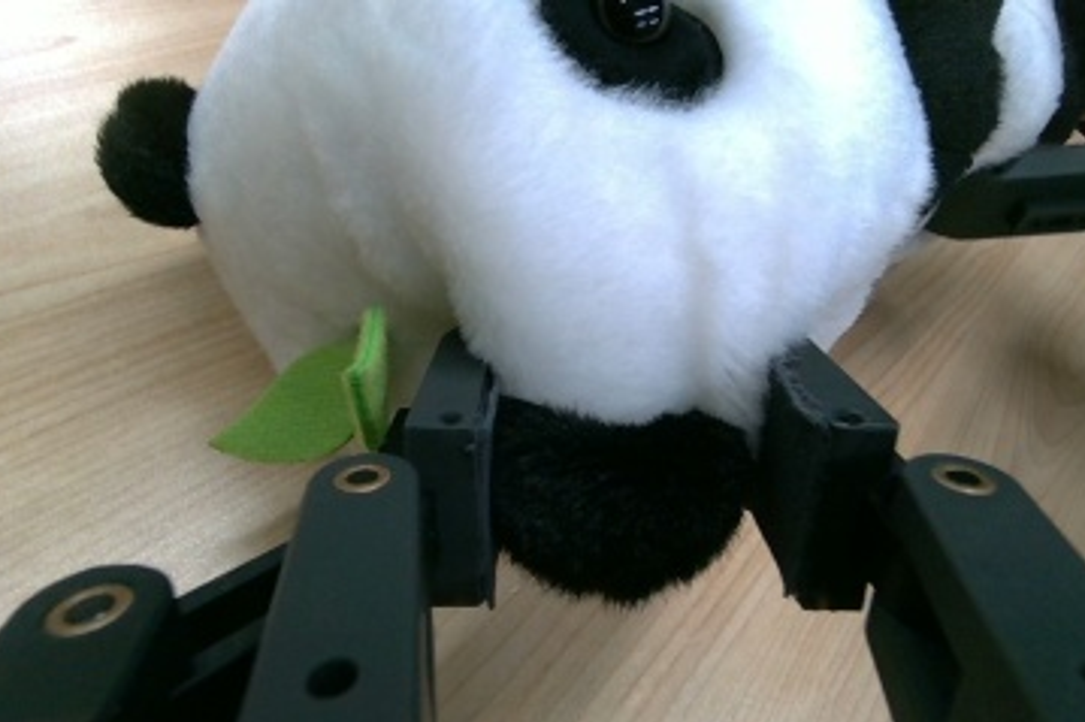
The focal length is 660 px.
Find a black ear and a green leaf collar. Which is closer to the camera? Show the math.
Black ear: pixel (615, 530), depth ≈ 9.4 cm
Green leaf collar: pixel (309, 409), depth ≈ 12.8 cm
Compare the depths: 9.4 < 12.8
Closer to the camera: black ear
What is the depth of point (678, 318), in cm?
9.6
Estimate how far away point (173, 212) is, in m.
0.127
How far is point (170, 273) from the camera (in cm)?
15.3
